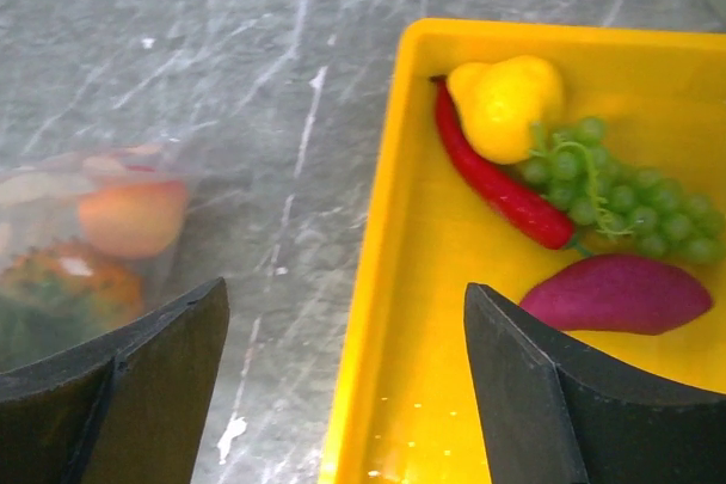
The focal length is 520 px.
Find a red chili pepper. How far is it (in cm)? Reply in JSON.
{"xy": [523, 207], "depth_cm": 35.5}
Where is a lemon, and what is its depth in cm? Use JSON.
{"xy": [506, 92], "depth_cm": 33.8}
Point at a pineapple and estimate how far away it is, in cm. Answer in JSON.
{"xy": [63, 296], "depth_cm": 34.9}
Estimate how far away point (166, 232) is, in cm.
38.9
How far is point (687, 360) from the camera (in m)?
0.34
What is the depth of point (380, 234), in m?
0.34
